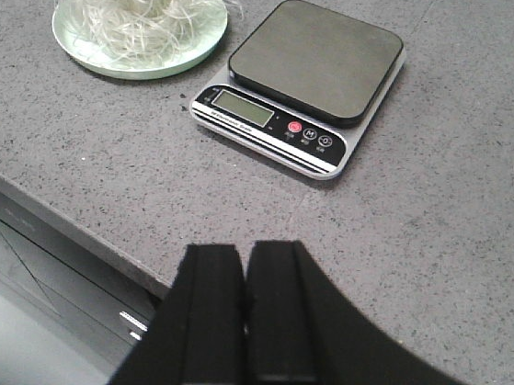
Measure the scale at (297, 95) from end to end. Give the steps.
True size ≈ 14.0 cm
Edge pixels: (240, 46), (370, 120)
Apparent size = sqrt((370 - 240)^2 + (120 - 46)^2) = 150 px
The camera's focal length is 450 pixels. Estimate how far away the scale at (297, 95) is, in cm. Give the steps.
Distance from the camera = focal length * true size / apparent size = 450 * 14.0 / 150 = 42.0 cm
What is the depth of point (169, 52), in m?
0.463
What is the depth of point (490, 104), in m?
0.458
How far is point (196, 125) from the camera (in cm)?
42.1
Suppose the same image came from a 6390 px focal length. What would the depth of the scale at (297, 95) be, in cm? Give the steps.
Distance from the camera = focal length * true size / apparent size = 6390 * 14.0 / 150 = 596.4 cm
